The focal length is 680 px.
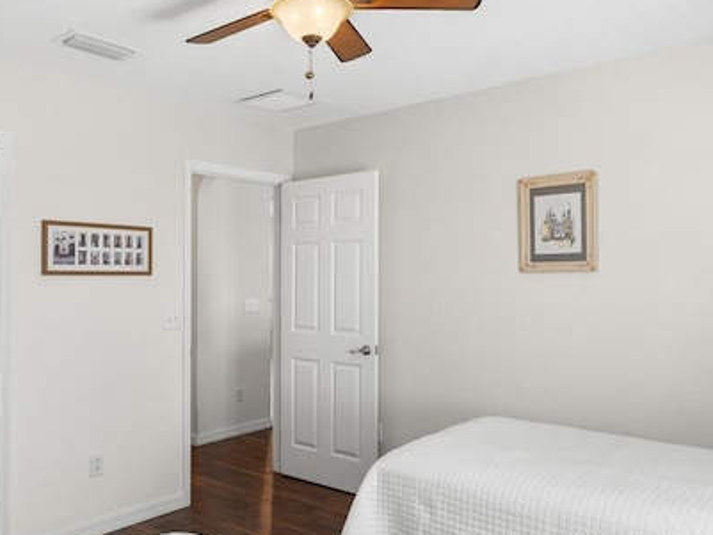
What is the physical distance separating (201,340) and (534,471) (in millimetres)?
3634

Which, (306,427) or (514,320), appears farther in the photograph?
(306,427)

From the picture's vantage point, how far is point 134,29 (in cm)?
291

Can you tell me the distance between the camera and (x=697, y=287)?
3.22m

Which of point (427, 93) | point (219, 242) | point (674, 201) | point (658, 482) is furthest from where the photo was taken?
point (219, 242)

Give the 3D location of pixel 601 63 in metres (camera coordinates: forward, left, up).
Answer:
(3.47, -1.22, 1.02)

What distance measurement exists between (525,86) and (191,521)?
3063 millimetres

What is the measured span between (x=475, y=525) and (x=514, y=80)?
2.37 m

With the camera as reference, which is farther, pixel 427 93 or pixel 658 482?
pixel 427 93

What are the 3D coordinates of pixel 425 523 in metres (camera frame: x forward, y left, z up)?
(2.61, -0.26, -0.97)

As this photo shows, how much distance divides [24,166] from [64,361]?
103cm

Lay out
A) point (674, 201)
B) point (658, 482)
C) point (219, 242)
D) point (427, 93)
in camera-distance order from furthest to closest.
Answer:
point (219, 242) > point (427, 93) > point (674, 201) > point (658, 482)

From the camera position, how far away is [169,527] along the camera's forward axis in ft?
12.3

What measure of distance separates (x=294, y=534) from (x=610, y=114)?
2.73 metres

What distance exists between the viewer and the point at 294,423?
4661 millimetres

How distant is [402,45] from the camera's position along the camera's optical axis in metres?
3.16

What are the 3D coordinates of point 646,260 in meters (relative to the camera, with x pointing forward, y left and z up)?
(3.36, -1.39, 0.03)

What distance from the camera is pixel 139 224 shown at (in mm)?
3845

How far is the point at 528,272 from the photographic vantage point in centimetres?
374

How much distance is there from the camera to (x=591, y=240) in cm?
352

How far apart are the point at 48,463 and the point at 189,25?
7.51 feet

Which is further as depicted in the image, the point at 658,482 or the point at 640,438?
the point at 640,438

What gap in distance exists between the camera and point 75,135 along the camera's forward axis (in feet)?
11.7
